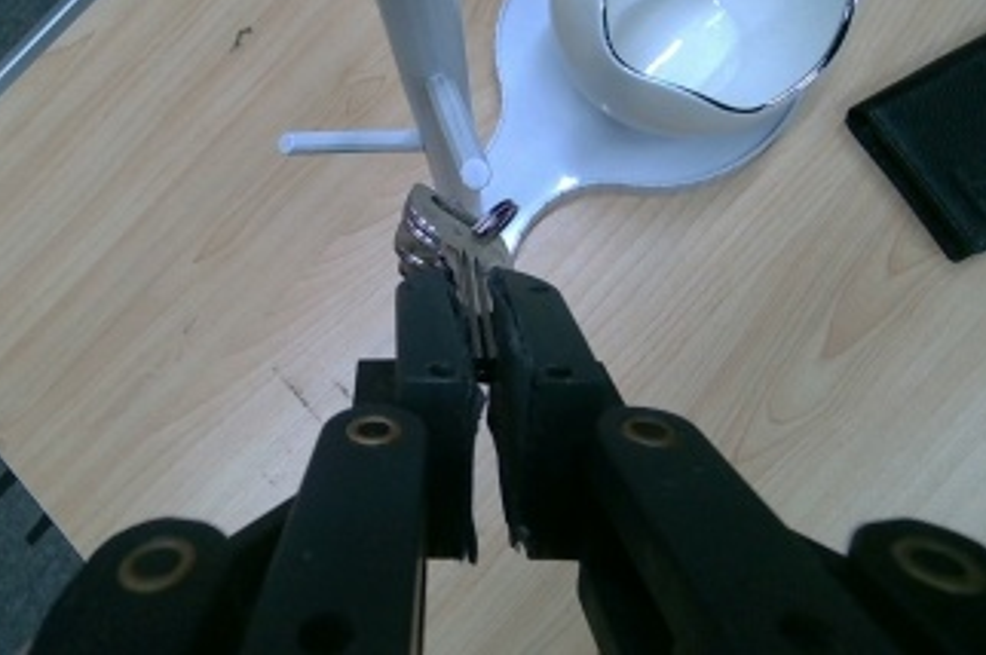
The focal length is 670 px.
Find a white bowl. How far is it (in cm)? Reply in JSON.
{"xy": [702, 4], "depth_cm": 35.8}
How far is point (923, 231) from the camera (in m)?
0.340
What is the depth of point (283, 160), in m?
0.396
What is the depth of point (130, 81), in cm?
42.1
